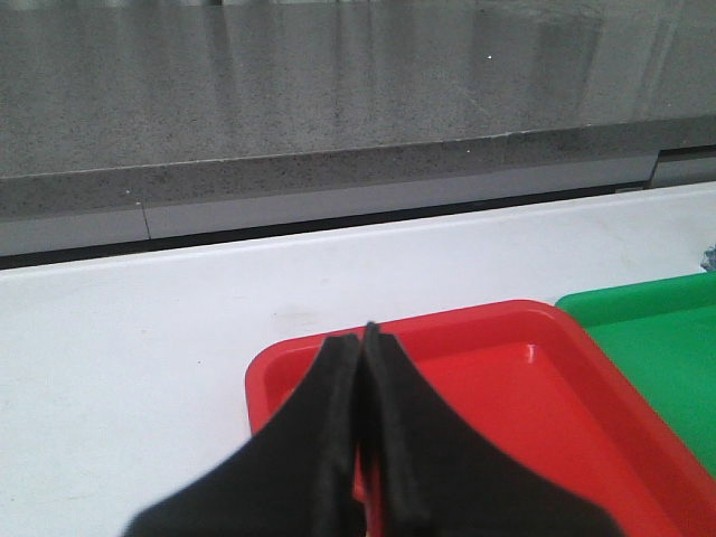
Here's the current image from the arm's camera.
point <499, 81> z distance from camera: 0.714 m
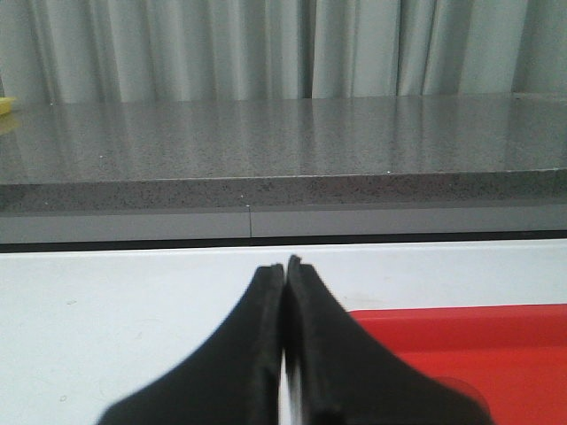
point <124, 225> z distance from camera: 0.575 m
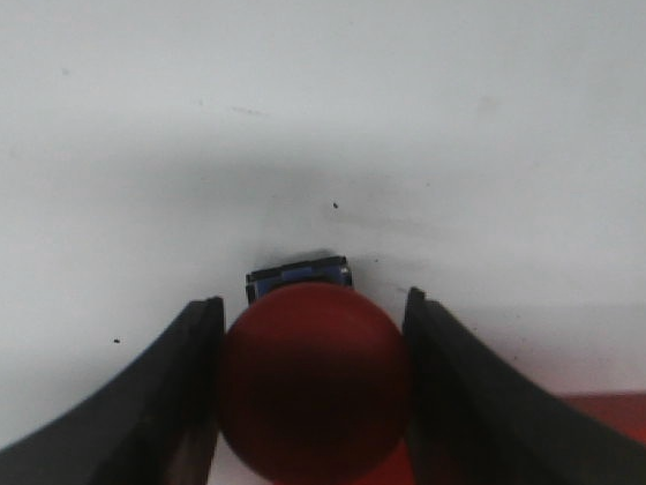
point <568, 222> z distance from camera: 0.205 m
